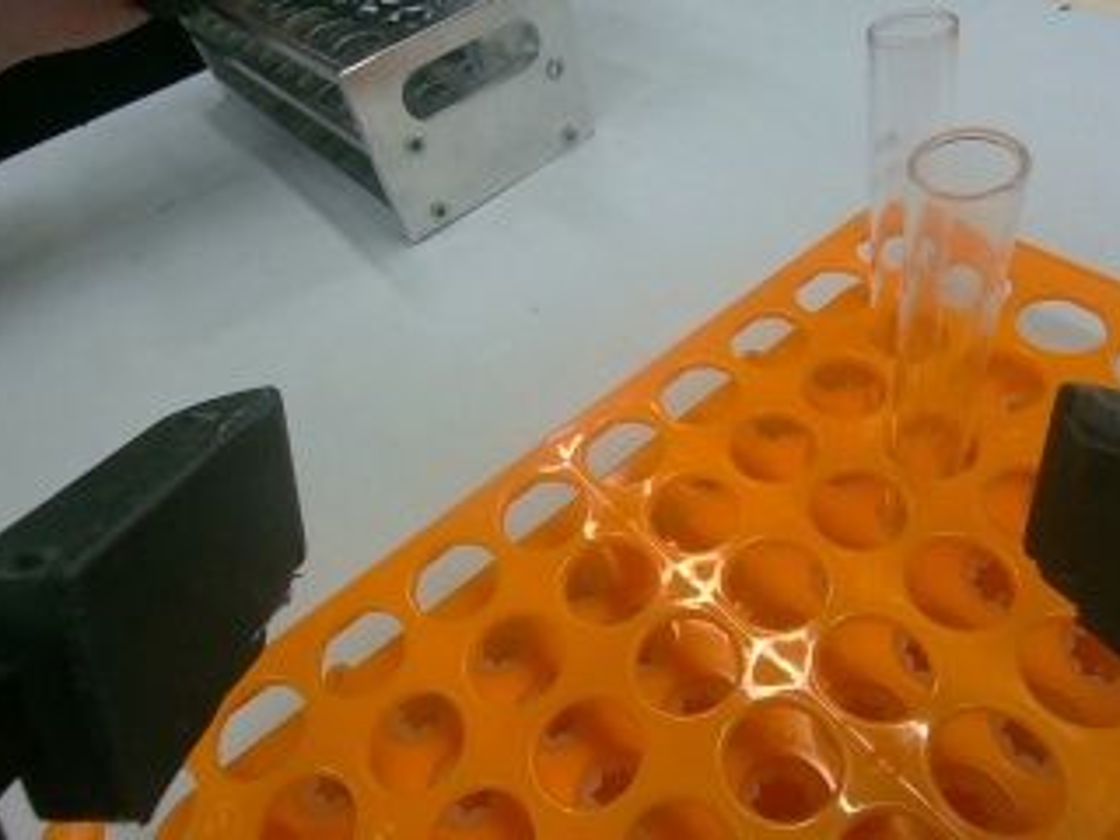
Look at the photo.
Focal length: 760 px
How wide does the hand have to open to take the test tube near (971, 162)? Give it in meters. The test tube near (971, 162): about 0.014 meters.
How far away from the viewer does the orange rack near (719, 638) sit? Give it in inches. It's roughly 5.4 inches from the lens.
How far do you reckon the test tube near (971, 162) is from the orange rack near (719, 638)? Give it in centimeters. Straight line: 8.8 centimeters.
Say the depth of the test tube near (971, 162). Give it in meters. That's 0.104 meters.
